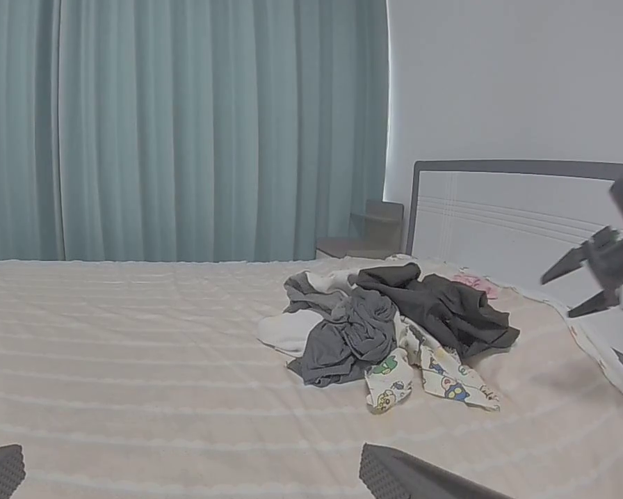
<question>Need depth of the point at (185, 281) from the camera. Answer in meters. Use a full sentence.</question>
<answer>The camera is separated from the point at (185, 281) by 1.150 metres.</answer>
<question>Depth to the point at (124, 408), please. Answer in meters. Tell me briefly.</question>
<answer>The point at (124, 408) sits 0.460 metres from the camera.</answer>
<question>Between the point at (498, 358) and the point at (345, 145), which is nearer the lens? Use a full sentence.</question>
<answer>Of the point at (345, 145) and the point at (498, 358), the camera is closer to the point at (498, 358).</answer>
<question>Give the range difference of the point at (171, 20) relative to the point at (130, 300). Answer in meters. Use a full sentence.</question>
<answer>The distance from the camera to the point at (171, 20) minus the distance to the point at (130, 300) comes out to 0.553 metres.</answer>
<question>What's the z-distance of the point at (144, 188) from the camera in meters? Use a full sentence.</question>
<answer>The photo places the point at (144, 188) at a depth of 1.573 metres.</answer>
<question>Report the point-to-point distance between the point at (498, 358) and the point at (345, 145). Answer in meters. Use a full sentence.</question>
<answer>Measured in 3D, the distance from the point at (498, 358) to the point at (345, 145) is 1.462 metres.</answer>
